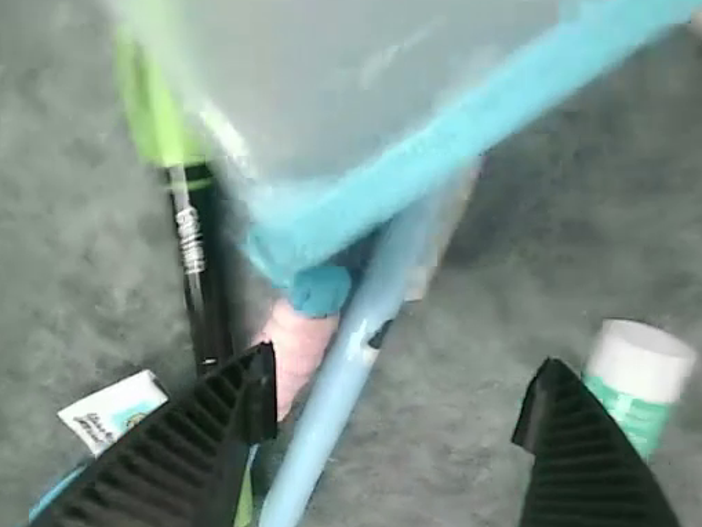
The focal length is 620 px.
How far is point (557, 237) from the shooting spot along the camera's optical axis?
15.0 centimetres

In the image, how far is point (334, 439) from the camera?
0.540 ft

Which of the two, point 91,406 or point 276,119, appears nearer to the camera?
point 276,119

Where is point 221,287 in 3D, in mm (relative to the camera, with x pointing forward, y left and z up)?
(152, 32, -6)

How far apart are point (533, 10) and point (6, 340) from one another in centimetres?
14.9

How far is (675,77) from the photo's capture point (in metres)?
0.14

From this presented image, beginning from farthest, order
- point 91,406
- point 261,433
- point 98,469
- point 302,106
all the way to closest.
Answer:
point 91,406 → point 302,106 → point 261,433 → point 98,469

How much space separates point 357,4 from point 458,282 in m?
0.07

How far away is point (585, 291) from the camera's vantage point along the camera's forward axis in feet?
0.51

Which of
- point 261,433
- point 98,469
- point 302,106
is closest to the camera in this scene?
point 98,469

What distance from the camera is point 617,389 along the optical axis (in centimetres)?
14.6

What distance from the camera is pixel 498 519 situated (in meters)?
0.18

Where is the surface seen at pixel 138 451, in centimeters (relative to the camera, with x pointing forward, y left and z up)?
(9.4, 3.2, -2.9)

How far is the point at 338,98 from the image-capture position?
0.455 feet

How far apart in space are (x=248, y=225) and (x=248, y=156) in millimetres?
16

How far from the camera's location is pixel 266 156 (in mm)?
143

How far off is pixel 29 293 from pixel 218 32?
0.08 meters

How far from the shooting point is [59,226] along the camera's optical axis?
148 mm

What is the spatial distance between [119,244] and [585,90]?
0.11 meters

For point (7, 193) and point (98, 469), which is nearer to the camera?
point (98, 469)

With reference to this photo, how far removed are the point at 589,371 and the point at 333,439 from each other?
67 mm

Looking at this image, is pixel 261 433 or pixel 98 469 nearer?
pixel 98 469

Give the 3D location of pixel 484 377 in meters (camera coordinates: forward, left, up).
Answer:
(0.162, -0.034, -0.029)
